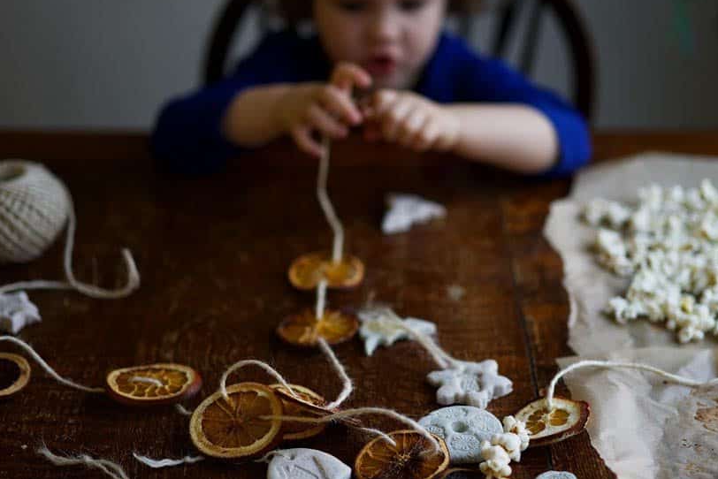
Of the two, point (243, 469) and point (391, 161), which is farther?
point (391, 161)

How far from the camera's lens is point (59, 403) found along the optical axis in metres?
0.70

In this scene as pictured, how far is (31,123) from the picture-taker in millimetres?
2096

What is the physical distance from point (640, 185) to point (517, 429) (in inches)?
19.3

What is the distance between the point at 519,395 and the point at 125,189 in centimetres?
59

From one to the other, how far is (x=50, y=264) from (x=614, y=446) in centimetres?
58

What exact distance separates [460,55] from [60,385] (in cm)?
85

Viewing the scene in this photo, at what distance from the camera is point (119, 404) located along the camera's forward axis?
0.69 m

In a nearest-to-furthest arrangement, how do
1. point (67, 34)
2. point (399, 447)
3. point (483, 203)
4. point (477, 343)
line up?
point (399, 447) → point (477, 343) → point (483, 203) → point (67, 34)

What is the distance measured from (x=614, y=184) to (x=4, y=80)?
154 cm

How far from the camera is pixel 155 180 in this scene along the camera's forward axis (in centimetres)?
108

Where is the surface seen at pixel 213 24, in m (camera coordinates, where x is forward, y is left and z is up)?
(1.96, 0.32, 0.48)

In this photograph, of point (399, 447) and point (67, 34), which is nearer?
point (399, 447)

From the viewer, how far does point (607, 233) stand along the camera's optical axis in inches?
34.8

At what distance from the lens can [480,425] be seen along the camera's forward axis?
63cm

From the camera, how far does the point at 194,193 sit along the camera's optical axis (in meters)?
1.05

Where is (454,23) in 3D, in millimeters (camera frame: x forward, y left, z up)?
(1871, -207, 466)

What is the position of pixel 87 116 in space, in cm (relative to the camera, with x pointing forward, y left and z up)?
(209, 64, 29)

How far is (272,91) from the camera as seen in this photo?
1.10 m

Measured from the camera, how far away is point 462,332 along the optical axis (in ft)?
2.51

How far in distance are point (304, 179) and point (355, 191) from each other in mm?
74

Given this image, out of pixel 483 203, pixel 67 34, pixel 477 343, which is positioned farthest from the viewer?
pixel 67 34

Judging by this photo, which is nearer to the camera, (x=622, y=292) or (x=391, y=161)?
(x=622, y=292)
